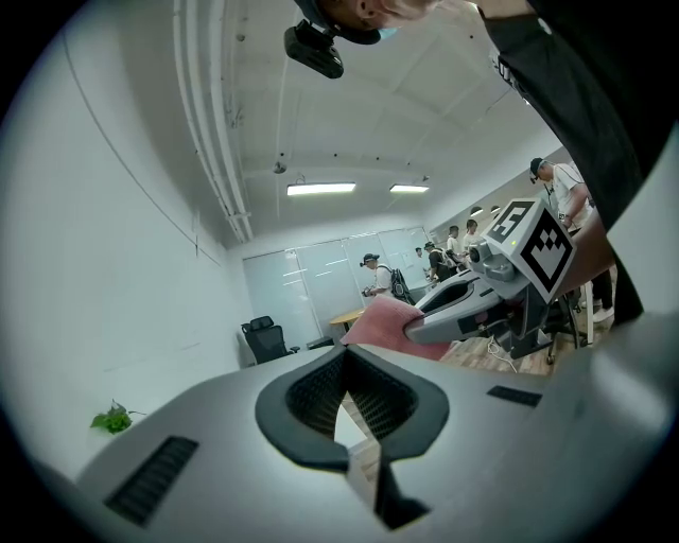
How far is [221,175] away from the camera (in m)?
1.399

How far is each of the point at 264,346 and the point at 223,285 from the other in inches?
46.81

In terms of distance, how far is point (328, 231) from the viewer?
3.731 metres

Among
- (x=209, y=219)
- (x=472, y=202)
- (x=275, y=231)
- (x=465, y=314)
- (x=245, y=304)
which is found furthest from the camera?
(x=472, y=202)

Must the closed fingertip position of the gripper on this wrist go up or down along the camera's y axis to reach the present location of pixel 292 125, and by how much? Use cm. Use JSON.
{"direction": "up", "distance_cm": 232.9}

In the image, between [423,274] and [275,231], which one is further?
[423,274]

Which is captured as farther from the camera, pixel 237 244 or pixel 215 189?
pixel 237 244

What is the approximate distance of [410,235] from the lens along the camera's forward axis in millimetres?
4695

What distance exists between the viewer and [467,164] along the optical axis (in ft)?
12.524

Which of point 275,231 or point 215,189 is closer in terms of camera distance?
point 215,189

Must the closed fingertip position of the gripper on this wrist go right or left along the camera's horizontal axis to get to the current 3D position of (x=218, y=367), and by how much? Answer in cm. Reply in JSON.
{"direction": "left", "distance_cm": 129.1}

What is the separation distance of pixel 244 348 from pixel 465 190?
703.9 centimetres

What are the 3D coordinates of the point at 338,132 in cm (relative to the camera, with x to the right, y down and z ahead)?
(-5.5, -251.4, 241.1)

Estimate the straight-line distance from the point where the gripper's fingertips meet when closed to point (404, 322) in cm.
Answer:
8.4

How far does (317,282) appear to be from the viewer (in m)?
3.346

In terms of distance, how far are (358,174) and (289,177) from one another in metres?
1.547

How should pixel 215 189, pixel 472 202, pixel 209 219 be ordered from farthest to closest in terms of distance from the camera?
pixel 472 202 > pixel 209 219 > pixel 215 189

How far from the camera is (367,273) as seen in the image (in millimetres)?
3818

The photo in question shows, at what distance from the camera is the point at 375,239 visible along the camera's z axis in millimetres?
4167

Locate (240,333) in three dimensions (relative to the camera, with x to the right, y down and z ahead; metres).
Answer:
(-1.761, 1.131, 2.387)

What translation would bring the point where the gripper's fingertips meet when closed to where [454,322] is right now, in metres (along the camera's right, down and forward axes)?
(0.098, -0.002, 0.019)

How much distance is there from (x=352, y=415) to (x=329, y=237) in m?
3.341

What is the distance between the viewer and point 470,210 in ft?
14.418

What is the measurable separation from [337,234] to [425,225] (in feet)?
11.354

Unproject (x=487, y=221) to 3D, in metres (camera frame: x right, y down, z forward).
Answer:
(5.549, -1.812, 4.717)

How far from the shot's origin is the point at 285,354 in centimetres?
205.7

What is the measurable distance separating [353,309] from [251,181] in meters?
3.326
